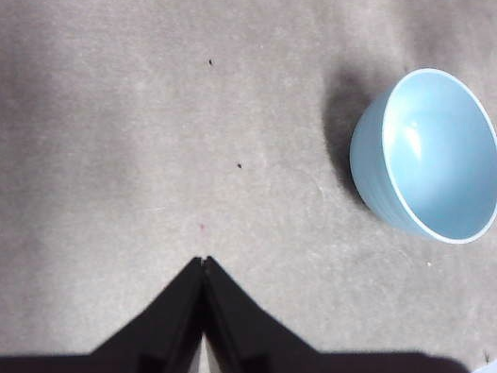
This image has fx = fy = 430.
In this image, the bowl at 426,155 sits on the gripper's right.
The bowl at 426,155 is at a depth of 13.5 inches.
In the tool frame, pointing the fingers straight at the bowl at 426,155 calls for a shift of 7.0 inches to the right and 1.1 inches down.
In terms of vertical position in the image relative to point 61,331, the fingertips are further up.
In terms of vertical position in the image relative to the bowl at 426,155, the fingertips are further down.
